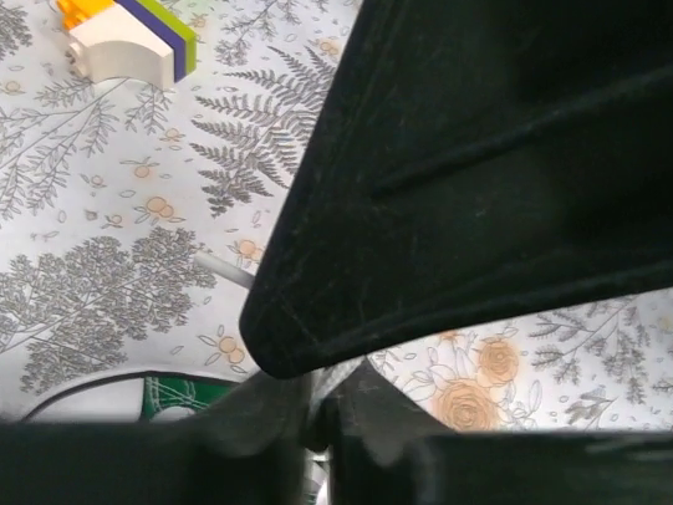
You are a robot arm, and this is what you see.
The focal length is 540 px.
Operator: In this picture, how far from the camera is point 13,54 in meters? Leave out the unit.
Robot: 0.34
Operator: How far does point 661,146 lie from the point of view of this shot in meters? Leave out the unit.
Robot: 0.06
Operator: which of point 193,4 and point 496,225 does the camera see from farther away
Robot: point 193,4
